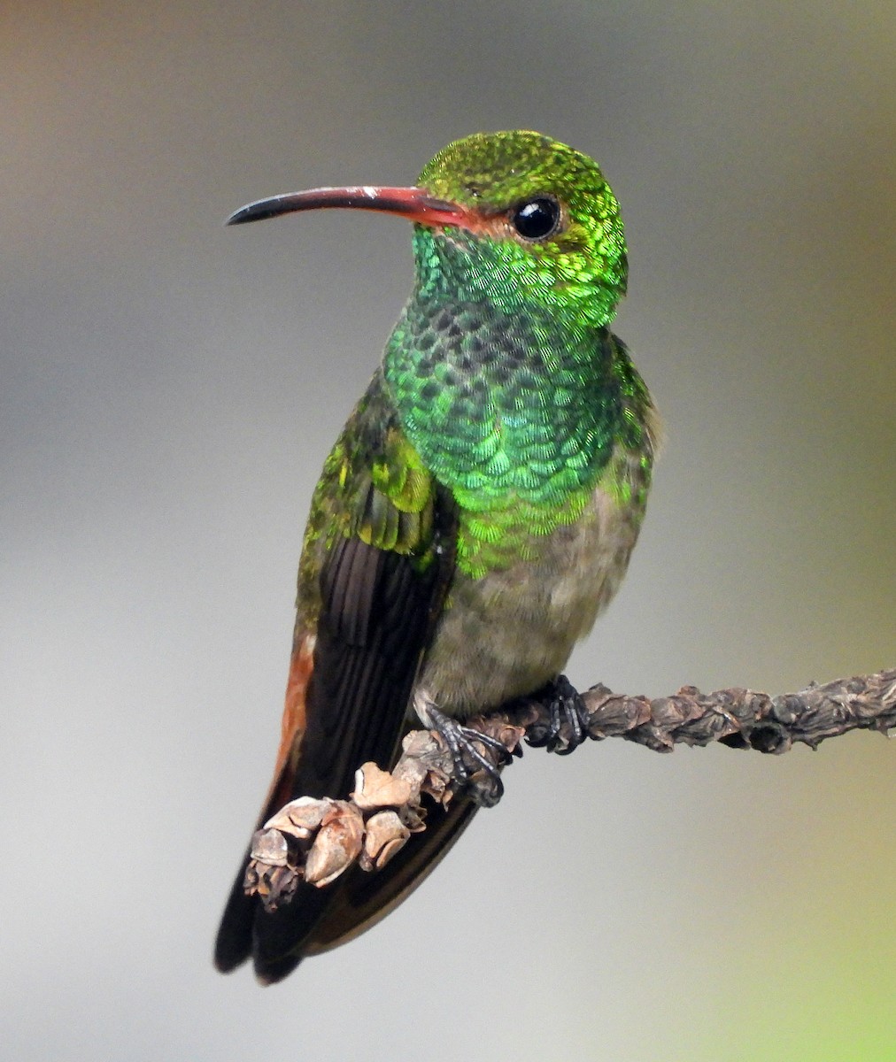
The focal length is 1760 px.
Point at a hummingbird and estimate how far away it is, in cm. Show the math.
Pixel: (457, 506)
Edges: (279, 978), (560, 143)
Apparent size = sqrt((560 - 279)**2 + (978 - 143)**2) = 881 px
True size ~ 7.3 cm
Distance = focal length * true size / apparent size = 1760 * 7.3 / 881 = 14.6 cm
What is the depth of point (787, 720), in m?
0.140
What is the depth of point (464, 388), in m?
0.142
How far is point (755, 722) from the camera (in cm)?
14.0
